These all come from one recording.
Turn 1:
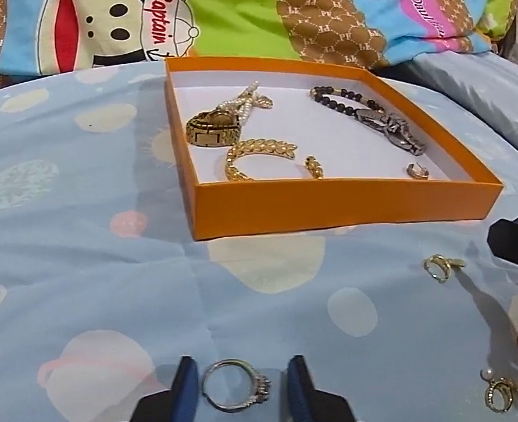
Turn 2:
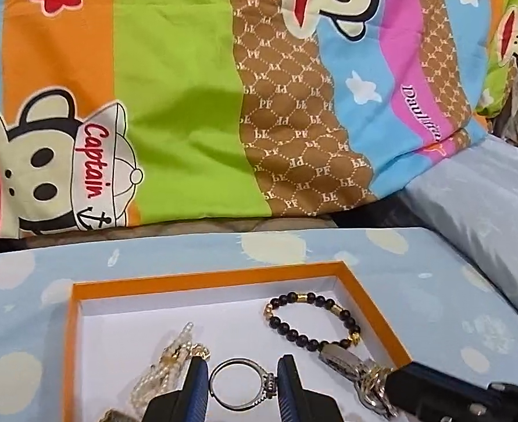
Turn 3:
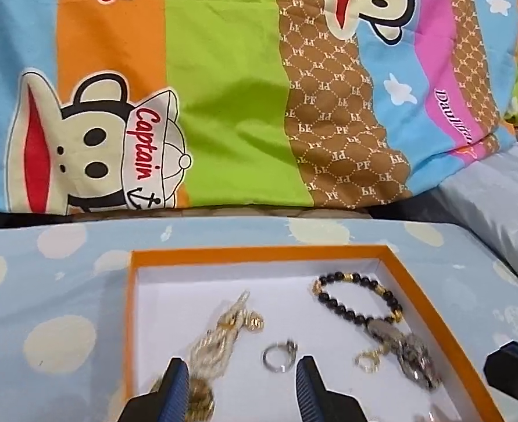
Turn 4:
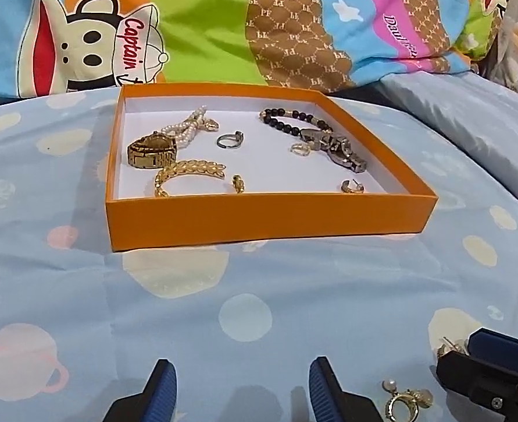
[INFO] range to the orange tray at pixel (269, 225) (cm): 20
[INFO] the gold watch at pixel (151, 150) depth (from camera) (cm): 25
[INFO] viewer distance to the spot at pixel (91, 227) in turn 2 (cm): 34
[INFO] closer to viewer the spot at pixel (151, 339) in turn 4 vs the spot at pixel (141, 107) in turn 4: spot at pixel (151, 339) in turn 4
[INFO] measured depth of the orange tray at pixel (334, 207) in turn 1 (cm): 18
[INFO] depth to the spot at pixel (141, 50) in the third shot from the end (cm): 37
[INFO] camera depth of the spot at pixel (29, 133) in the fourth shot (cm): 28
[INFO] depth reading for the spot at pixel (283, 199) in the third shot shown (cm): 43
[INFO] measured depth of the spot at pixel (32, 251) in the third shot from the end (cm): 27
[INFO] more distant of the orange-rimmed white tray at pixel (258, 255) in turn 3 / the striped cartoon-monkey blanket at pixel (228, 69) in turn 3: striped cartoon-monkey blanket
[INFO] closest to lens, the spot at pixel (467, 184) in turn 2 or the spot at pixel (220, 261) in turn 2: spot at pixel (220, 261) in turn 2
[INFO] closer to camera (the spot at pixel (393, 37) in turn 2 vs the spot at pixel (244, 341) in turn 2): spot at pixel (244, 341) in turn 2
